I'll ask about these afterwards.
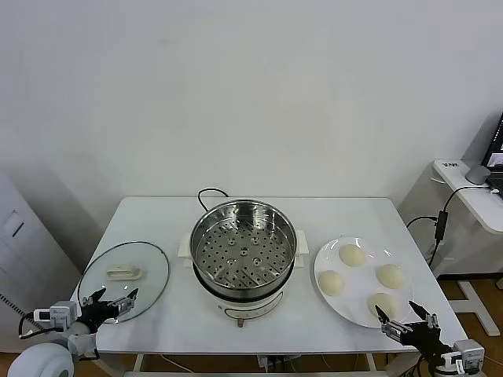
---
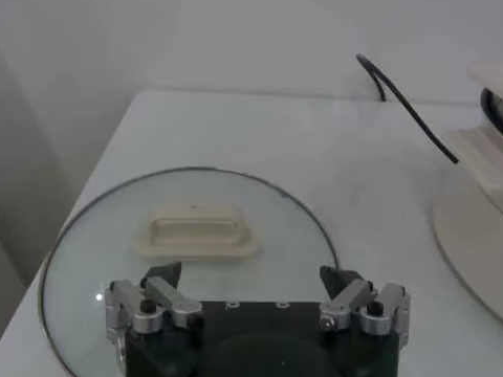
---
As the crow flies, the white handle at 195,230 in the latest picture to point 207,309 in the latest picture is 161 millimeters.
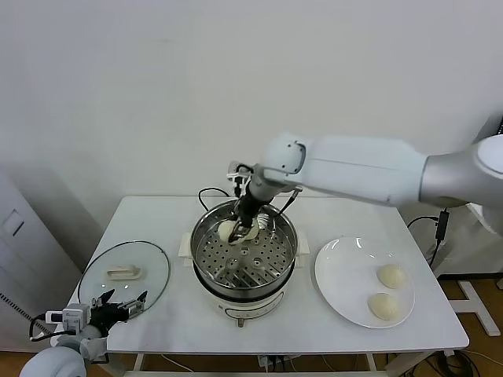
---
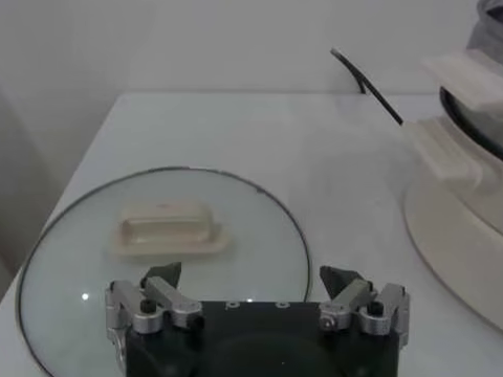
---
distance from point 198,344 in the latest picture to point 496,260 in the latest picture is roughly 269 millimeters
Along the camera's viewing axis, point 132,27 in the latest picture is 552 millimeters out.
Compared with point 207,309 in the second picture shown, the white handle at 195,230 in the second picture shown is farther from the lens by 157 millimeters.
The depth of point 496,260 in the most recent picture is 288 millimeters.
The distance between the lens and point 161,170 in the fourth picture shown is 449 millimeters.
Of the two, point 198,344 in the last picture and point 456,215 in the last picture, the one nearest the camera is point 198,344 in the last picture.
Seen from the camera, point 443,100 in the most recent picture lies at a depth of 326 millimeters.
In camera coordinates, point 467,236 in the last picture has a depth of 307 millimeters.
